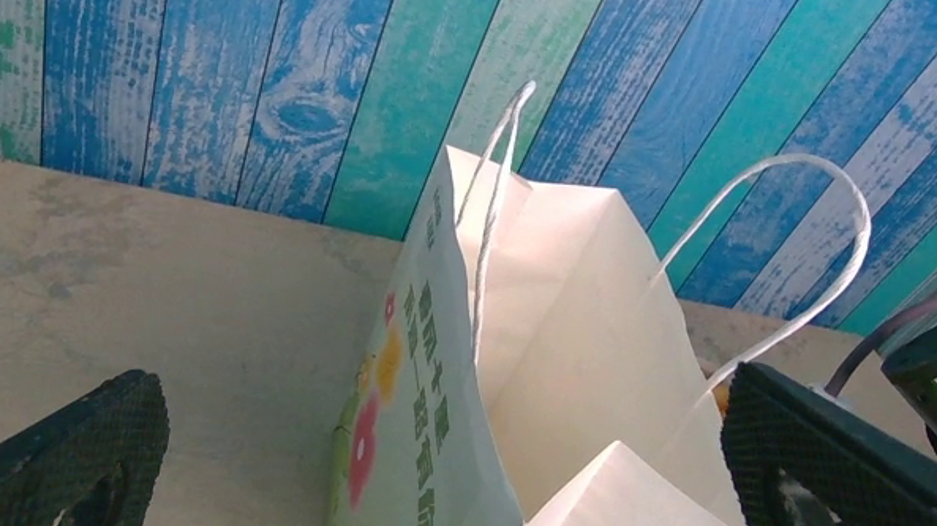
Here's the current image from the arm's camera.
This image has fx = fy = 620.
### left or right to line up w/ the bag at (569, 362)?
Hmm, right.

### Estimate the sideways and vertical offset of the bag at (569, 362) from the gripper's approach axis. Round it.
Shift 3 inches to the right and 7 inches down.

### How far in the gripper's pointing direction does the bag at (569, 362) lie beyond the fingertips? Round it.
Approximately 8 inches.

